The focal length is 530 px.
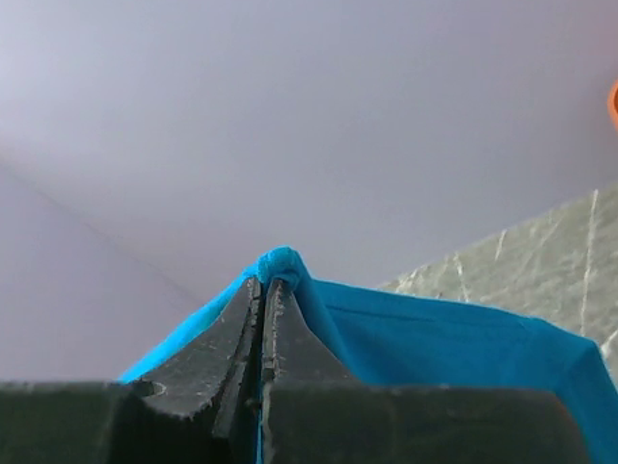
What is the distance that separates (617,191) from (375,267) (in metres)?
0.419

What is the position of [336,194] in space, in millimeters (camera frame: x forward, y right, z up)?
(910, 45, 64)

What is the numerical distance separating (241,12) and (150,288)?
2.174 ft

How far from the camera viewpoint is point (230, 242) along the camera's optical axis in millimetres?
1050

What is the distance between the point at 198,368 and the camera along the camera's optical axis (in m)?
0.084

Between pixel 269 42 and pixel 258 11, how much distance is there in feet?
0.148

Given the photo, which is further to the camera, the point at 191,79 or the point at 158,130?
the point at 158,130

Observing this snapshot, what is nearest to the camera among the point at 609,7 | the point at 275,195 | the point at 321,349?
the point at 321,349

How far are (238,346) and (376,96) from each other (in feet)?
2.331

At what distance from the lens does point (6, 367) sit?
2.899ft

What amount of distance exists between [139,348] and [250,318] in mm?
1049

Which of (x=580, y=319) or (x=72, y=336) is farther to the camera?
(x=72, y=336)

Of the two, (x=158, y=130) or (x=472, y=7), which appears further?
(x=158, y=130)

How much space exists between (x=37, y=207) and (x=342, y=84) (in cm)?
67.0

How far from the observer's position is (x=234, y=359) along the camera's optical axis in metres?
0.089

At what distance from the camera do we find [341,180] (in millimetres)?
885

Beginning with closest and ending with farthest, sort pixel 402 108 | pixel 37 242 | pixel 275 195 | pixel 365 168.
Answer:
pixel 402 108, pixel 365 168, pixel 275 195, pixel 37 242

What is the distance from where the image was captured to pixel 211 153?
89.2 centimetres

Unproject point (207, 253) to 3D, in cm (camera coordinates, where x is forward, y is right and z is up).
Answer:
(108.9, -20.9, -4.4)

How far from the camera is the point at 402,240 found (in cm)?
95.7

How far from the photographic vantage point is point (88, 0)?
732 mm

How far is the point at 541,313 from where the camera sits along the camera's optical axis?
2.445 ft

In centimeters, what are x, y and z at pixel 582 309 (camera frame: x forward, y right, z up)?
(70.4, 35.5, -10.0)
